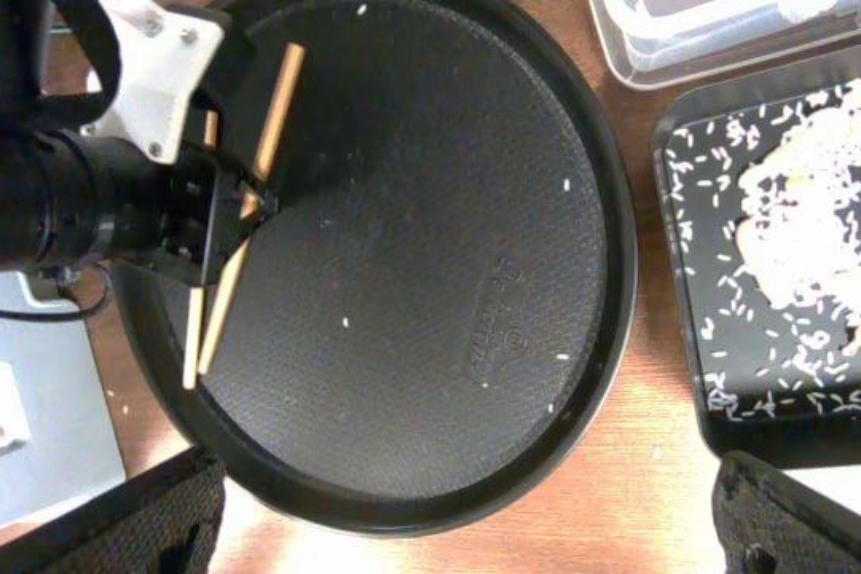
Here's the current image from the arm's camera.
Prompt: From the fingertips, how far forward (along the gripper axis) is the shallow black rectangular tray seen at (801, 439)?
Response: approx. 0.137 metres

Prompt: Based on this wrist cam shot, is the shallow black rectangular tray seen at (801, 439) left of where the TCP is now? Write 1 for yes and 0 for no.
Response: 0

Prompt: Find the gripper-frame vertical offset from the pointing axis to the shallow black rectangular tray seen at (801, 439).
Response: 0.110 metres down

